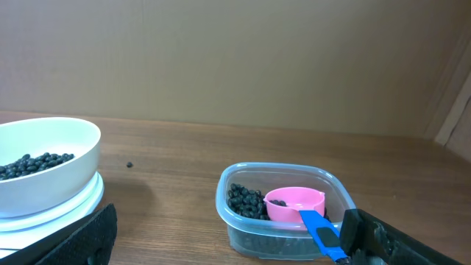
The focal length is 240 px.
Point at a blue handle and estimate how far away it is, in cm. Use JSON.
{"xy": [318, 224], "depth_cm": 22.9}
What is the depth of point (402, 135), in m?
0.65
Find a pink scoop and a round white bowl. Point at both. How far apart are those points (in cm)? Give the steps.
Pink scoop: at (303, 198), depth ≈ 32.8 cm
Round white bowl: at (33, 192), depth ≈ 24.9 cm
Difference in the image plane ≈ 30.8 cm
Depth difference = 32.8 − 24.9 = 7.9 cm
Total distance = √(difference in the image plane² + depth difference²) = √(30.8² + 7.9²) = 31.8 cm
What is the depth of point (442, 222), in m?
0.36
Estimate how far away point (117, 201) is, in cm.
35.8
